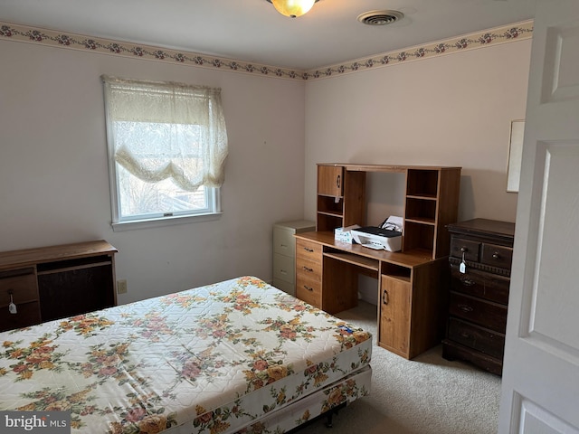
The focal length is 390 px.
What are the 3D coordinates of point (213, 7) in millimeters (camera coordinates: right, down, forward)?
(-465, -1289, 2414)

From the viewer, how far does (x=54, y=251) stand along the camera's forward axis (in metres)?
2.94

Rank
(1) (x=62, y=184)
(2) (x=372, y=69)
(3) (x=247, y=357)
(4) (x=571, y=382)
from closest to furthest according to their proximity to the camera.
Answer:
(4) (x=571, y=382)
(3) (x=247, y=357)
(1) (x=62, y=184)
(2) (x=372, y=69)

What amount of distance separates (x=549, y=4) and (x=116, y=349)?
2260 mm

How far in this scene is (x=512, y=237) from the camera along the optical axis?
94.2 inches

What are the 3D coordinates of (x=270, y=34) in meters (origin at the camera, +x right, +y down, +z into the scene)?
(-0.15, -1.39, 2.98)

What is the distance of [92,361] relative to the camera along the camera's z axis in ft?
6.31

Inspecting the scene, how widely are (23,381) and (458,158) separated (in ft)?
10.3

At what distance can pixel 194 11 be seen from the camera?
2479 mm

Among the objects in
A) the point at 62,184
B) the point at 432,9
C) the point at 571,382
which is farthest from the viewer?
the point at 62,184

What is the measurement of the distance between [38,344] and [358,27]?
2.81 meters

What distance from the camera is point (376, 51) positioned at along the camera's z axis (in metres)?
3.49

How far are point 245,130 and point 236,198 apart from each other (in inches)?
27.5

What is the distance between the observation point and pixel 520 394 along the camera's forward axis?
1231 millimetres

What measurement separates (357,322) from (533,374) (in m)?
2.42

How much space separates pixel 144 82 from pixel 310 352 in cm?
262

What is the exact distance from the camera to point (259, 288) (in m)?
2.92

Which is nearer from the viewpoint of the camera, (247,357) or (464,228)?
(247,357)

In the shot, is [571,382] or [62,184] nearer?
[571,382]

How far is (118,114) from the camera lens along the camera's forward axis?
325cm

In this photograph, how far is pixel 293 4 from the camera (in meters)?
2.07

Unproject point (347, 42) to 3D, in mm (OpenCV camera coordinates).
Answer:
(474, -1415, 3188)

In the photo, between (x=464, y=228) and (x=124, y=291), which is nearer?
(x=464, y=228)
